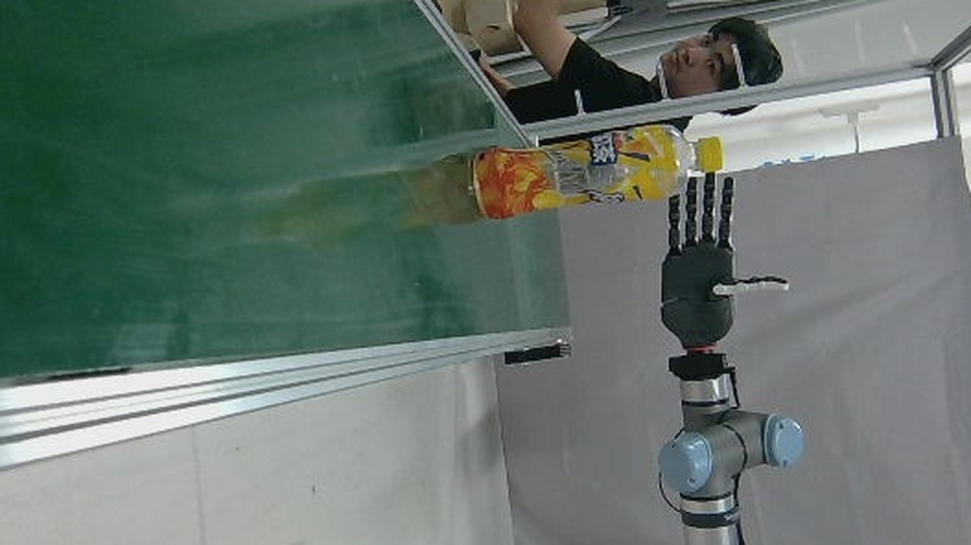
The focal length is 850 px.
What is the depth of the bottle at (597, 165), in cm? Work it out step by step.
Actual size ≈ 6.3 cm
Endpoints: (593, 135), (602, 201)
Size in the image = √((602 - 593)² + (201 - 135)²) = 67 px
Distance = focal length × actual size / size in the image = 850 × 6.3 / 67 = 79.9 cm
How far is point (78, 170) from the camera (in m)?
0.222
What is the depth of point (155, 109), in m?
0.263
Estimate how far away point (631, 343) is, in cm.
174.5
